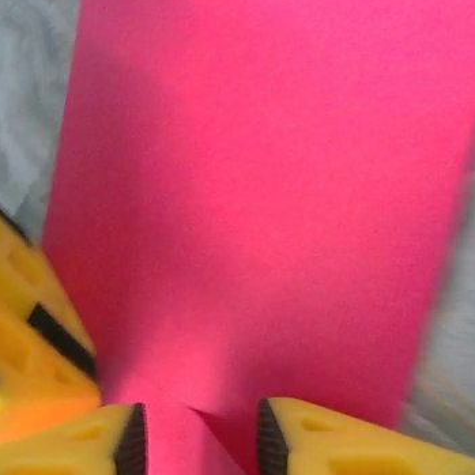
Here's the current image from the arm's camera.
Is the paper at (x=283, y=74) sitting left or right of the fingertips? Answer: For the paper at (x=283, y=74), it's right.
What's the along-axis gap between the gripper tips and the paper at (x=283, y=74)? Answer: The paper at (x=283, y=74) is 3.9 centimetres ahead.
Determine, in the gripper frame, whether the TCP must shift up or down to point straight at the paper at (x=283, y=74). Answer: You'd move up.
